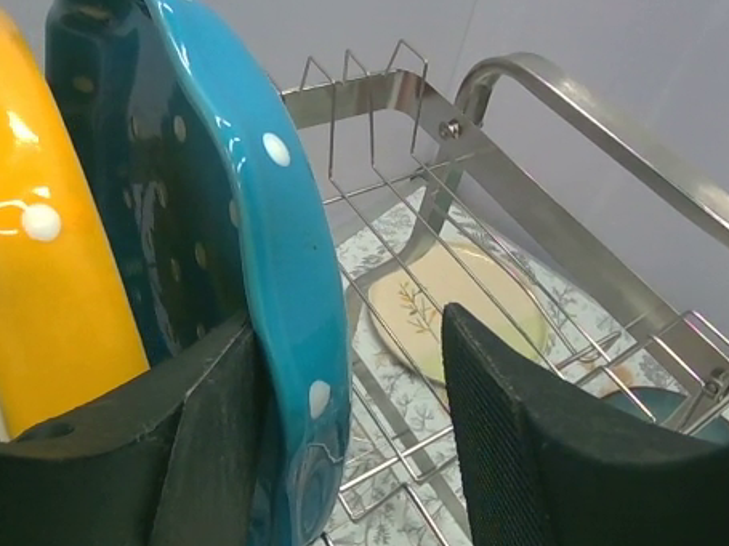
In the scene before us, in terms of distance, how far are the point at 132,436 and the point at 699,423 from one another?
243 mm

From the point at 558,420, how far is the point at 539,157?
2.454 feet

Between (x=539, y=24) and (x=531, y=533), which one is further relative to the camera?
(x=539, y=24)

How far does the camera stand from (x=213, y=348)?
10.9 cm

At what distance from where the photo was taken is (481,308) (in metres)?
0.740

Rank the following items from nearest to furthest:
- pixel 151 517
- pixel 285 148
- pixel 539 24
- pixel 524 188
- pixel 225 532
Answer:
pixel 151 517, pixel 225 532, pixel 285 148, pixel 524 188, pixel 539 24

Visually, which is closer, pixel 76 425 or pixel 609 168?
pixel 76 425

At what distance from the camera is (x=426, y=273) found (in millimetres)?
760

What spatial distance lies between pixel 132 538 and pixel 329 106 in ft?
1.050

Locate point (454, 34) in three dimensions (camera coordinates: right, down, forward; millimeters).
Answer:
(108, -286, 737)

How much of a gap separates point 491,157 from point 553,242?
5.9 centimetres

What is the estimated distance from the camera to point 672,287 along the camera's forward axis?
746mm

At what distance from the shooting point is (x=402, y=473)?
0.603 metres

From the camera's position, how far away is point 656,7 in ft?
1.992

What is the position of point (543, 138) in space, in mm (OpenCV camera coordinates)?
(220, -165, 763)

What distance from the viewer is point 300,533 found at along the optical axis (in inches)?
5.76

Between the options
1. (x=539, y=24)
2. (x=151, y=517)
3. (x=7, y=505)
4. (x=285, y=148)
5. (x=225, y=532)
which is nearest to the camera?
(x=7, y=505)

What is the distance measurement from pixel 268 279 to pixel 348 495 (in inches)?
19.72

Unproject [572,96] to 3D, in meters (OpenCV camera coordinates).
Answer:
(0.099, -0.084, 0.294)

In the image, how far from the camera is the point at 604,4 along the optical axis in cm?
63.7

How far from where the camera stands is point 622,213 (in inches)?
29.15

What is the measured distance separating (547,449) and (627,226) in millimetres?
743

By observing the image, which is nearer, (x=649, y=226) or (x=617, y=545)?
(x=617, y=545)
